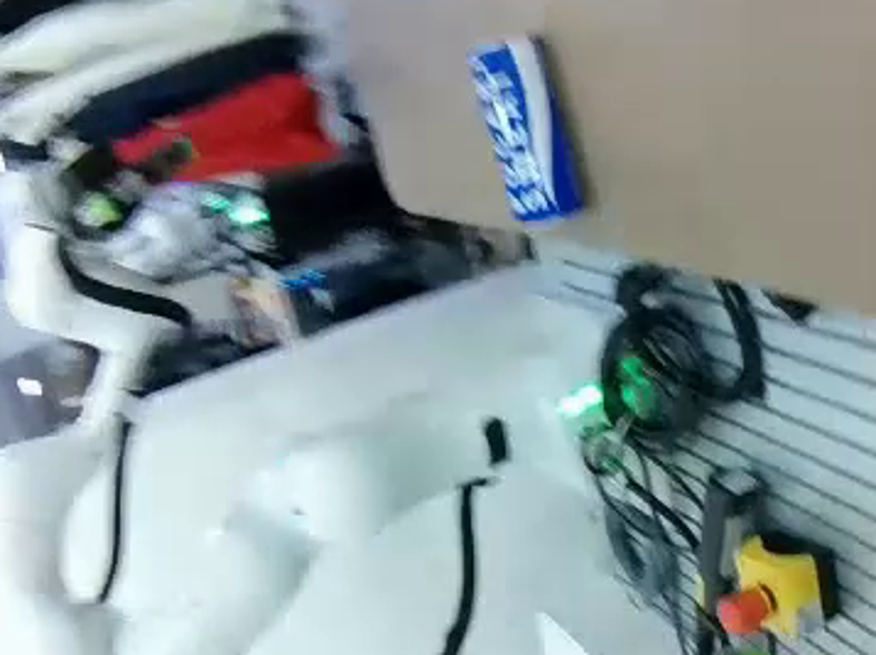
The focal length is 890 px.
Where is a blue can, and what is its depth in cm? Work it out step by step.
Position in the image: (518, 104)
Endpoints: (501, 40), (552, 219)
Size in pixels = √((552 - 501)² + (219 - 40)²) = 186 px
True size ≈ 13.2 cm
Depth = focal length · true size / size in pixels = 890 · 13.2 / 186 = 63.2 cm
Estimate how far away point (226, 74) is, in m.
1.818
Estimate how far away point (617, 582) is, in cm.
123.4
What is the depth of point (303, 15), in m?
1.792
